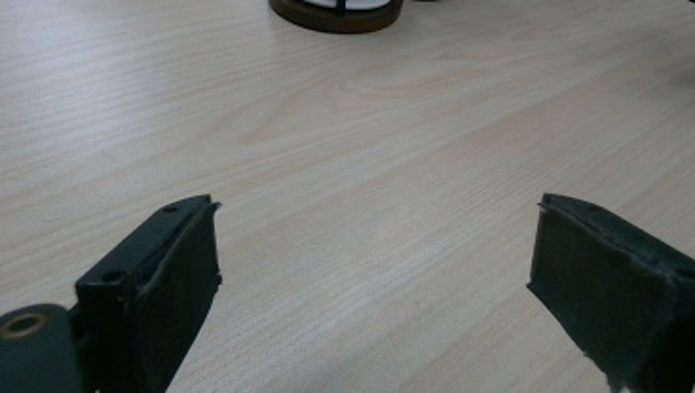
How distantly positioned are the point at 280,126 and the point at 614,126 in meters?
0.200

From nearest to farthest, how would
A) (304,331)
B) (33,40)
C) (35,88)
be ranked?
(304,331) → (35,88) → (33,40)

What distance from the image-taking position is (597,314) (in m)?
0.078

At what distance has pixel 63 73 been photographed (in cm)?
23.0

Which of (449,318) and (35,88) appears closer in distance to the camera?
(449,318)

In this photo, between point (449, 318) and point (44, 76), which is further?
point (44, 76)

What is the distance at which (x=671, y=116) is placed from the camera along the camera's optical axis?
263mm

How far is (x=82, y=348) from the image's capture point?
0.204 ft

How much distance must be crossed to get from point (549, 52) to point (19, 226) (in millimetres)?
341

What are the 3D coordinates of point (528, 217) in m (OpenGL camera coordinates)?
(0.083, -0.010, -0.190)

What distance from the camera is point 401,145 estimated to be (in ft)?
0.709

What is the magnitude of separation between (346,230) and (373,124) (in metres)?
0.076

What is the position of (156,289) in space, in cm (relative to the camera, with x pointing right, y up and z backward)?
(-3.2, -1.5, -6.8)

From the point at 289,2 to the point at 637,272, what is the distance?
0.911 feet

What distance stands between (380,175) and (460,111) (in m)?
0.078

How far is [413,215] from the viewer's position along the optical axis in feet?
0.605

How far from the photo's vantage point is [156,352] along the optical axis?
0.069 metres

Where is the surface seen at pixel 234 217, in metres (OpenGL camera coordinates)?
(-0.048, -0.009, -0.174)

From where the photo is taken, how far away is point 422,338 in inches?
5.74

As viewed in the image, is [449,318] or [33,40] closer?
[449,318]

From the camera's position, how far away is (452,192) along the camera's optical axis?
19.7cm

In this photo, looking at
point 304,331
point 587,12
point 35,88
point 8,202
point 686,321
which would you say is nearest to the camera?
point 686,321

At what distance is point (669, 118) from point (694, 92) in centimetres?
5.3
